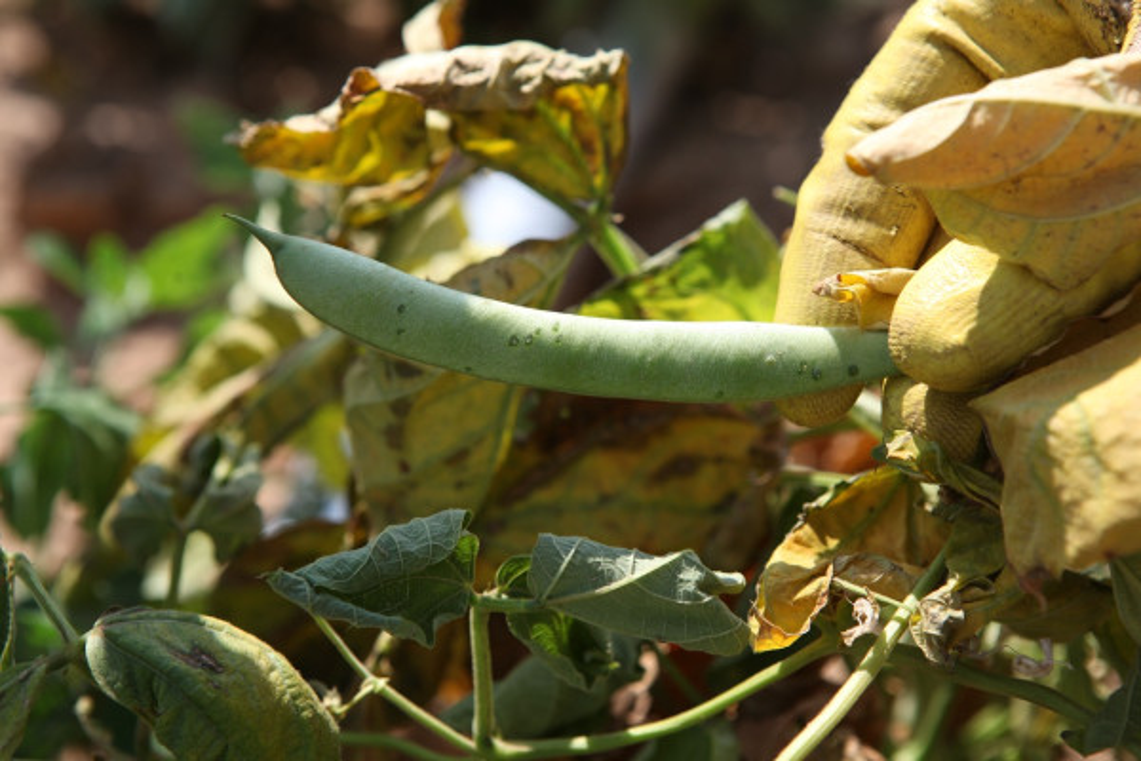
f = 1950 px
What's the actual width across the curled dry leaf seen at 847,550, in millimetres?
23 millimetres

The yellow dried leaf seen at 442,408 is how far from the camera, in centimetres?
40.4 centimetres

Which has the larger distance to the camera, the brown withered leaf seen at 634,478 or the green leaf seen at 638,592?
the brown withered leaf

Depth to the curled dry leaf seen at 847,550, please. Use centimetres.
35.5 centimetres

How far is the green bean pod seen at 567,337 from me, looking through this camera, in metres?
0.331 metres

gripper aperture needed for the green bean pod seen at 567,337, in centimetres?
1.3 centimetres

